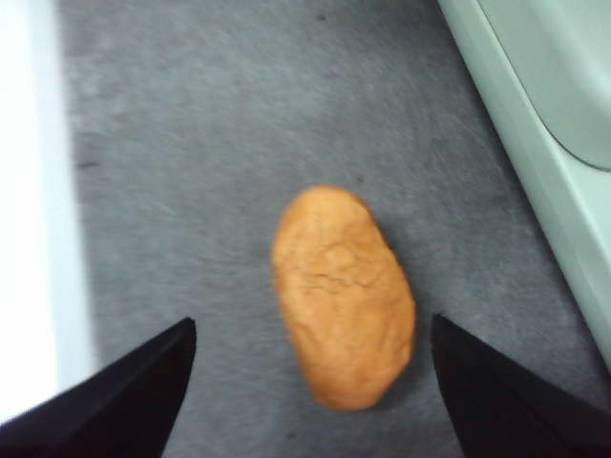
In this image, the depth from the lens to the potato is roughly 16.0 centimetres.
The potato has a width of 4.9 centimetres.
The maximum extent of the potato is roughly 8.6 centimetres.
